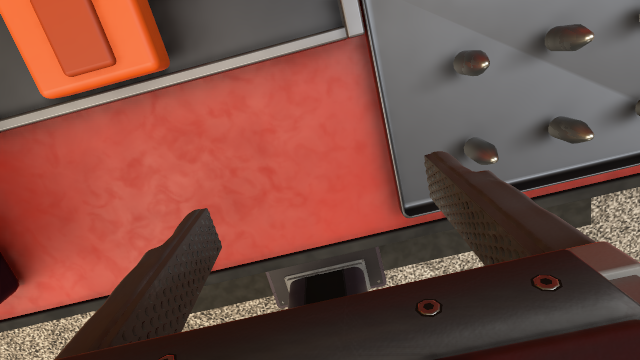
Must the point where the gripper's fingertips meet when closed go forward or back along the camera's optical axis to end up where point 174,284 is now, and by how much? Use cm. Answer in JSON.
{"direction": "back", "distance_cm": 4.8}

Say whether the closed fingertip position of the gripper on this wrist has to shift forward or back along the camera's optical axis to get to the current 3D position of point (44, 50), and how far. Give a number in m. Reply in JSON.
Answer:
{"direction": "forward", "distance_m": 0.142}

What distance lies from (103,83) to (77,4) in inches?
2.63

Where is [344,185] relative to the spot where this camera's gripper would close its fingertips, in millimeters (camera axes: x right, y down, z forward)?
(32, -5, 283)

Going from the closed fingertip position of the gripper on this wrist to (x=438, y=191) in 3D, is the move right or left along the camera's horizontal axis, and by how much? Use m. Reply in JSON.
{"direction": "right", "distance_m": 0.054}

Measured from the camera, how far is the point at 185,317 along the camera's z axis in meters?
0.14

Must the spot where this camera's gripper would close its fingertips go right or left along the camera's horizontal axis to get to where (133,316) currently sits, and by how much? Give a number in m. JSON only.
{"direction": "left", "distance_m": 0.056}

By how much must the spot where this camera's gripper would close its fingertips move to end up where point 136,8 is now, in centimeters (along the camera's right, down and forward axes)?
(-16.1, -16.3, 13.5)

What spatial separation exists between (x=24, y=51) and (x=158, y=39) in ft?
0.38

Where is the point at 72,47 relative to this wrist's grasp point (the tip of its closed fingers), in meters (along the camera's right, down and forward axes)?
(-0.218, -0.129, 0.136)

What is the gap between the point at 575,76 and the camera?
42.3 centimetres

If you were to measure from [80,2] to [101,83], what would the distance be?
0.07 m

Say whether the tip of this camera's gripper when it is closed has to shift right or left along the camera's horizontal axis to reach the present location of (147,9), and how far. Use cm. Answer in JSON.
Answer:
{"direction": "left", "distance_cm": 16.0}

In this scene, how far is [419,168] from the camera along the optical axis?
45.8 cm

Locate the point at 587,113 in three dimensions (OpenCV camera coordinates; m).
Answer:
(0.322, -0.080, 0.438)

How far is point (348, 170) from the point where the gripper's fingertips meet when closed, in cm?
28.0

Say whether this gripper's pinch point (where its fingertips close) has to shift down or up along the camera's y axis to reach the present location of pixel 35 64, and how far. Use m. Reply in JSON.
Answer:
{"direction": "up", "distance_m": 0.117}

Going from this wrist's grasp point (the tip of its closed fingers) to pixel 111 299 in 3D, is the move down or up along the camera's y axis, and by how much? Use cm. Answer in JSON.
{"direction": "down", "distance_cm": 2.8}

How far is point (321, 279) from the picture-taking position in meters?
1.18

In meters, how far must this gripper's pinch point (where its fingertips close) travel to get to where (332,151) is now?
0.27
